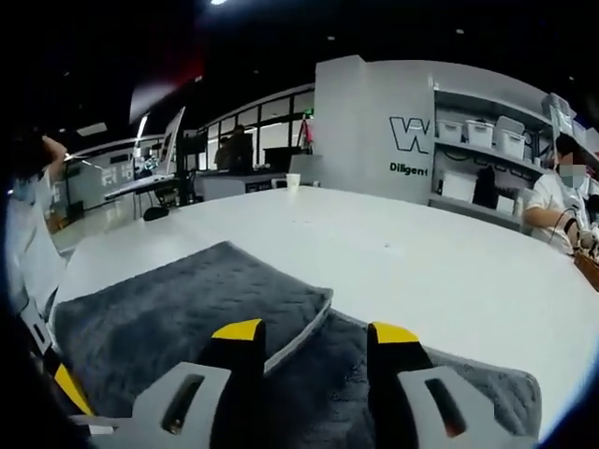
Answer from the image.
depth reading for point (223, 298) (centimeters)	19.7
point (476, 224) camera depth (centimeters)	56.5
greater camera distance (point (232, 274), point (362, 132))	point (362, 132)
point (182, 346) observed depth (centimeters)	12.5
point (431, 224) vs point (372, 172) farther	point (372, 172)
